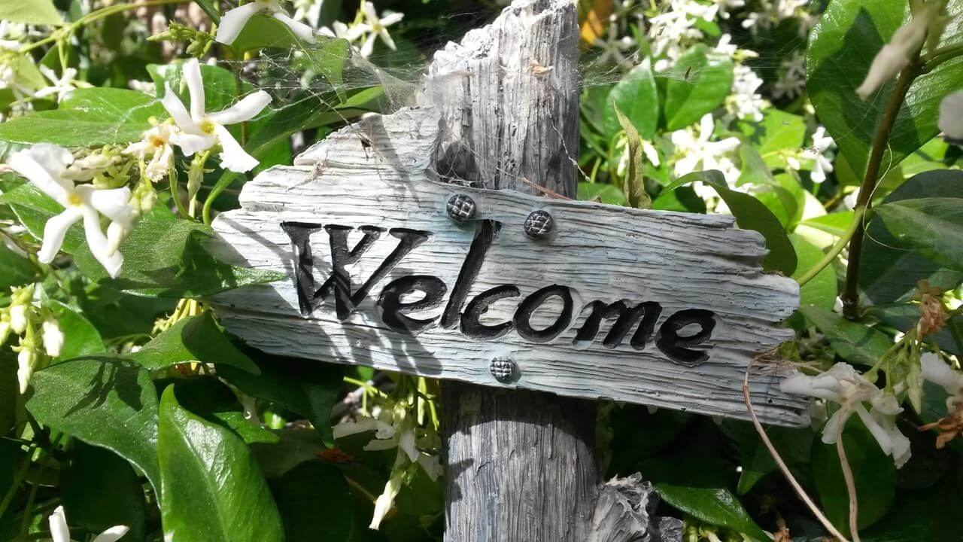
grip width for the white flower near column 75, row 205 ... 1.2 inches
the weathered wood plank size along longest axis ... 5.3 inches
